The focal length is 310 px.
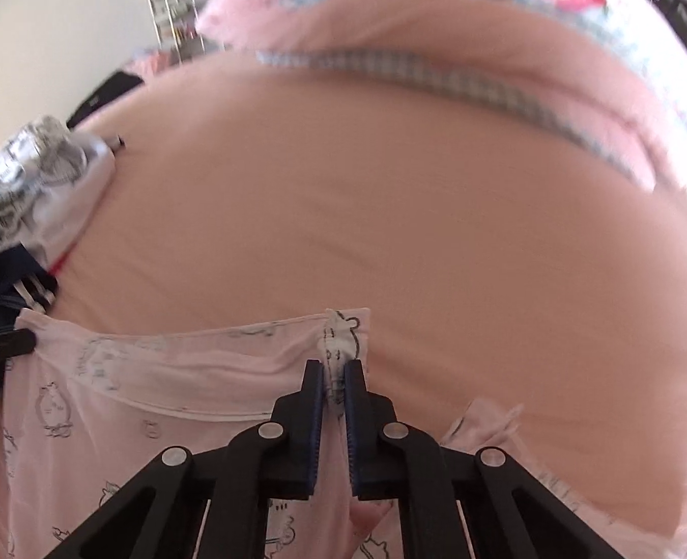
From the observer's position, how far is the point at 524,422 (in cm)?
13.8

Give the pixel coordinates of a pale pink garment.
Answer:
(143, 391)

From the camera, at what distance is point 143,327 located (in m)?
0.183

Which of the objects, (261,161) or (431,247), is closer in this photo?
(431,247)

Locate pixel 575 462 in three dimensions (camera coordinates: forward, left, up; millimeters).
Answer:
(117, -131, -100)

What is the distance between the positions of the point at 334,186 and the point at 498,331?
17.4 centimetres

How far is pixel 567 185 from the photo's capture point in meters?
0.267

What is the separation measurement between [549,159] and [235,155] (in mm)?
363

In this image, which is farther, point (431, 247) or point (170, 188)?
point (170, 188)

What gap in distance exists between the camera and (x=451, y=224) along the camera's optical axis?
229mm

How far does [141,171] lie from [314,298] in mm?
298

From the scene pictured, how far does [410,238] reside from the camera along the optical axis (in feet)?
0.727

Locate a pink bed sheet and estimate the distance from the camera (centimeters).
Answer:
[363,198], 25.1 centimeters

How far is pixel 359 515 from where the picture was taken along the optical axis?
0.107 meters

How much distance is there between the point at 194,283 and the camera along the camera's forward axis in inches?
8.07

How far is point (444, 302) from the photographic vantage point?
0.188m

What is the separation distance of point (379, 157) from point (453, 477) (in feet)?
0.929

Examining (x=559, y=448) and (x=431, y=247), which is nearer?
(x=559, y=448)

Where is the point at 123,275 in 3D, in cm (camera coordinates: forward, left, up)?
(21.4, 18.0, 0.5)
